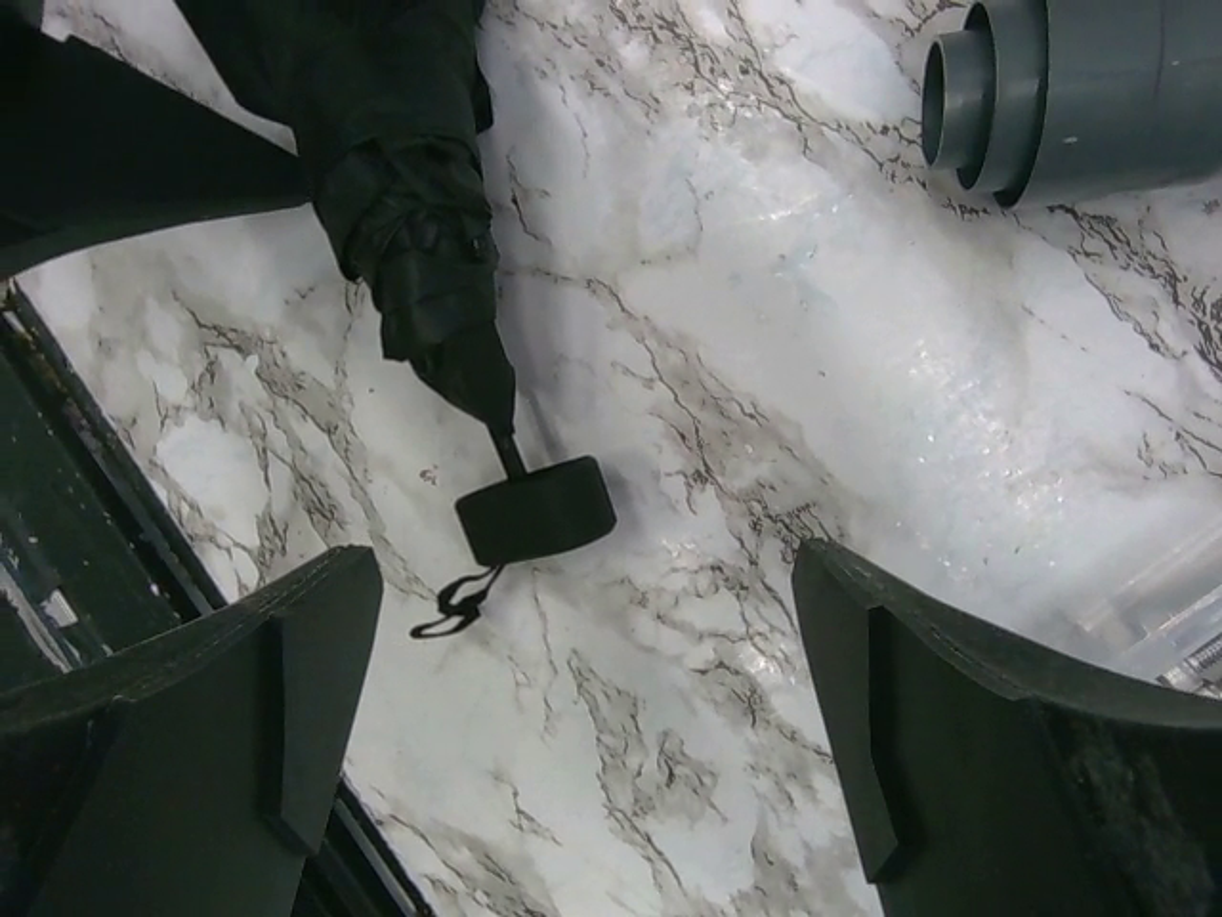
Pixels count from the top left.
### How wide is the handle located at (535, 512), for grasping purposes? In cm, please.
2.5 cm

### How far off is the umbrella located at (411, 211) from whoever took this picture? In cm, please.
19.7 cm

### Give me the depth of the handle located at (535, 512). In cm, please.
21.8 cm

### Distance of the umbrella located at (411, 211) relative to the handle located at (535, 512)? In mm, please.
89 mm

